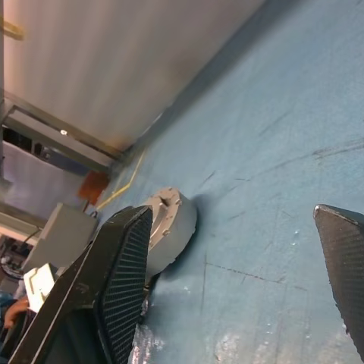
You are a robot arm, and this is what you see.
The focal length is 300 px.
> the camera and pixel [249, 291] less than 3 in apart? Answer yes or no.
no
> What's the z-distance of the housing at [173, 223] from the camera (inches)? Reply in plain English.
Estimated at 11.3 in.
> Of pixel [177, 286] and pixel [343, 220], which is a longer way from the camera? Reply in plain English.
I'd go with pixel [177, 286].
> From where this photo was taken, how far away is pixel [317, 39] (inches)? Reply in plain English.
10.8 in, roughly.
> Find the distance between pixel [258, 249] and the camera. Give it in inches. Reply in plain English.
Around 8.3 in.
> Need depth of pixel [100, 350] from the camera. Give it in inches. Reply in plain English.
Somewhere near 2.5 in.
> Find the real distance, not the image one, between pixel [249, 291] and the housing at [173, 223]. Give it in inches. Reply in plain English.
Roughly 4.3 in.
